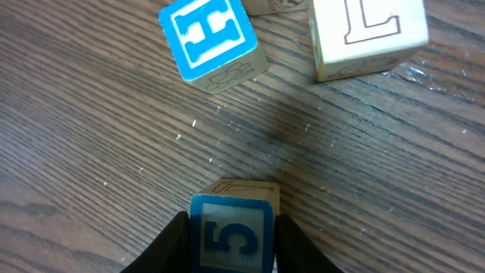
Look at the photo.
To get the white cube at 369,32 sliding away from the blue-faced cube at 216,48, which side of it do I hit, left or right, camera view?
left
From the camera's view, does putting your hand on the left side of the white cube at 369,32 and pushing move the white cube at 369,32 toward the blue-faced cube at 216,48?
no
